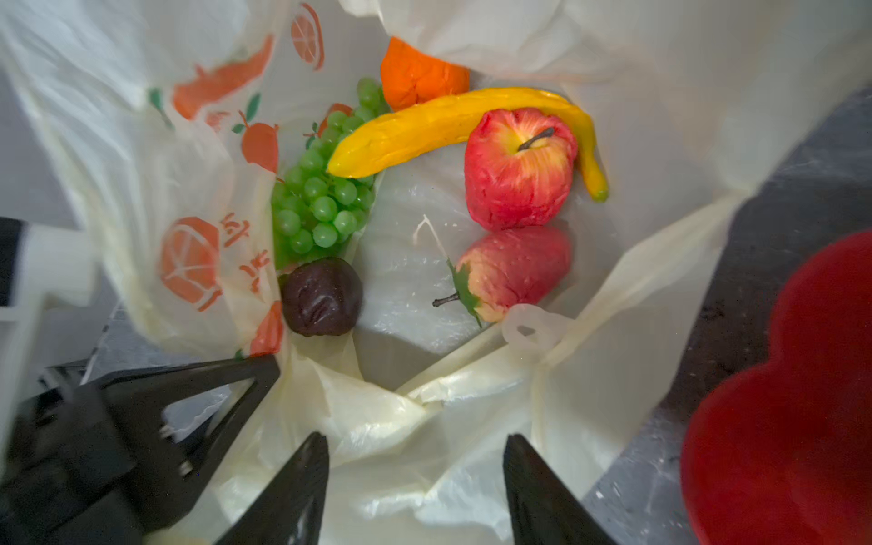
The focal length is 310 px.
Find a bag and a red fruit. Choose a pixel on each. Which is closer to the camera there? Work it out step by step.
Bag: pixel (116, 120), depth ≈ 8.5 cm
Red fruit: pixel (513, 265), depth ≈ 17.5 cm
Depths: 8.5 < 17.5
Closer to the camera: bag
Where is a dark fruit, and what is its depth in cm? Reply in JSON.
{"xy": [322, 290], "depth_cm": 21.4}
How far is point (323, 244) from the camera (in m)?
0.23
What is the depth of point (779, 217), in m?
0.17
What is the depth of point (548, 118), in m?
0.17
